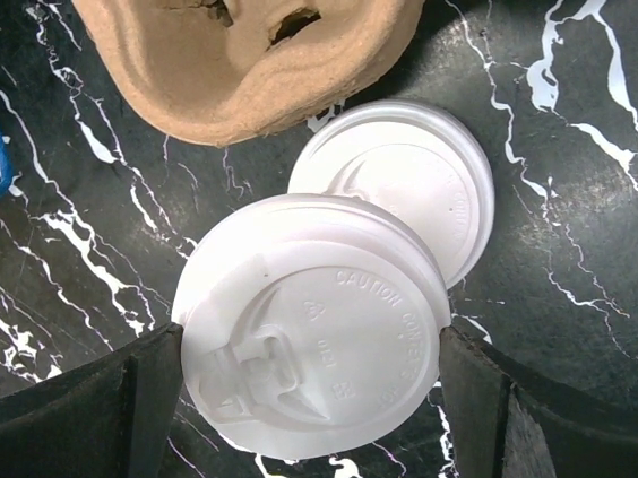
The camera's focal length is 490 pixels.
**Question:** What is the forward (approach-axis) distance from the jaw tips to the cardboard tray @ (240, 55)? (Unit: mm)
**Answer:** 106 mm ahead.

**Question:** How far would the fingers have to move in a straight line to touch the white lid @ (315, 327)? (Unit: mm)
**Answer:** roughly 9 mm

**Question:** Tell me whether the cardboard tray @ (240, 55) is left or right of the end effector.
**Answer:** Should be left.

